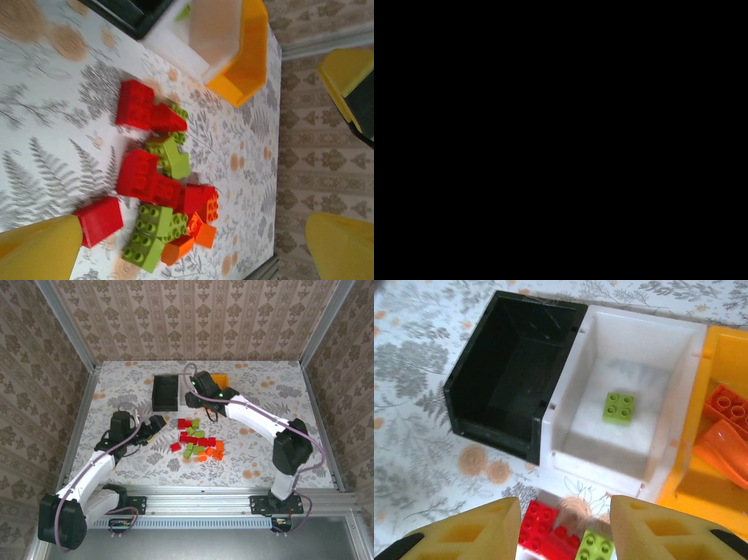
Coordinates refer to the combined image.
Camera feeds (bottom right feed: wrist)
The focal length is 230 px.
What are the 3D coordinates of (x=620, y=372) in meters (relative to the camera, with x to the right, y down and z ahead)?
(0.076, -0.063, 0.302)

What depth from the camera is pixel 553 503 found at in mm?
266

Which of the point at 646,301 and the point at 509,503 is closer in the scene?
the point at 509,503

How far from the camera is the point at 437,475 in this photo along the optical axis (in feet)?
0.987

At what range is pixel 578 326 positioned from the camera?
242mm

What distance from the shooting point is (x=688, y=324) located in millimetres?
225

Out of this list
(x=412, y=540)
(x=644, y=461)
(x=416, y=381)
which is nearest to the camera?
(x=412, y=540)

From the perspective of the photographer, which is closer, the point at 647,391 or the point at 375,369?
the point at 647,391

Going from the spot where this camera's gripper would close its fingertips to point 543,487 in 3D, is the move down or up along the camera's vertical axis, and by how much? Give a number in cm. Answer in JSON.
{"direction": "down", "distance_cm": 4.6}

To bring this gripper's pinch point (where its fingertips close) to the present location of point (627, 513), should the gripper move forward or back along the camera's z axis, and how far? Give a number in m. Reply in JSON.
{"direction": "back", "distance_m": 0.020}

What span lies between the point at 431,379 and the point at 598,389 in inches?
10.14

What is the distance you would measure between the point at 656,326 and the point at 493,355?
0.640 ft

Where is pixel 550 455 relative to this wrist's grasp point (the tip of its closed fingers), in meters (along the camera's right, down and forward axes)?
(-0.014, 0.002, 0.143)

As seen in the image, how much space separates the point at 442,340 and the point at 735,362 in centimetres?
40.8

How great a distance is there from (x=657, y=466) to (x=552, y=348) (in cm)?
21.7

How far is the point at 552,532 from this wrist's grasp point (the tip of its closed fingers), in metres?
0.155

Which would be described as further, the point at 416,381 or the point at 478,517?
the point at 416,381

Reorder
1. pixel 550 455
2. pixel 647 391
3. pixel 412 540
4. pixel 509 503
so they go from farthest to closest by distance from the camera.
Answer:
pixel 647 391 > pixel 550 455 > pixel 509 503 > pixel 412 540

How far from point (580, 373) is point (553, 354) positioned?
0.282 feet

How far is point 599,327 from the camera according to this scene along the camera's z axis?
0.264 metres

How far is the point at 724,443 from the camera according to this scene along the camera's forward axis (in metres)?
0.221

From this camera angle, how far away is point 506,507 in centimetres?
7.9

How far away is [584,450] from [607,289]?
25.4cm

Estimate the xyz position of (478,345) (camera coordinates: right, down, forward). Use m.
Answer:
(-0.098, -0.087, 0.265)

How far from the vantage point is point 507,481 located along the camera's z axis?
0.283 meters

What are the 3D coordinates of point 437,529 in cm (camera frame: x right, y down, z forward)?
(-3.6, 3.2, 6.5)

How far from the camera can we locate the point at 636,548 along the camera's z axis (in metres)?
0.063
